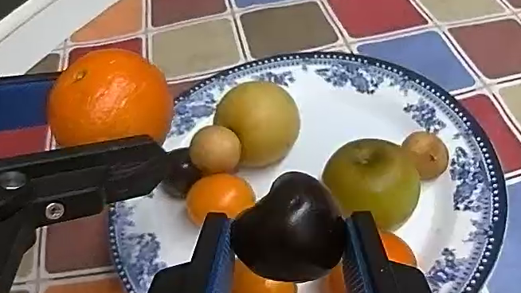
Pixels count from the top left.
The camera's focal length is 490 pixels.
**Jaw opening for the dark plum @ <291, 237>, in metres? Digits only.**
0.026

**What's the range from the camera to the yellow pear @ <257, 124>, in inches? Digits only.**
10.3

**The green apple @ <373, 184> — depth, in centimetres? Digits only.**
22.0

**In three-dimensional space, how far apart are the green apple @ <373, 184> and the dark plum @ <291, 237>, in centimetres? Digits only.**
11.8

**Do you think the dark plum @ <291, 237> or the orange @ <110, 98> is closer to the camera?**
dark plum

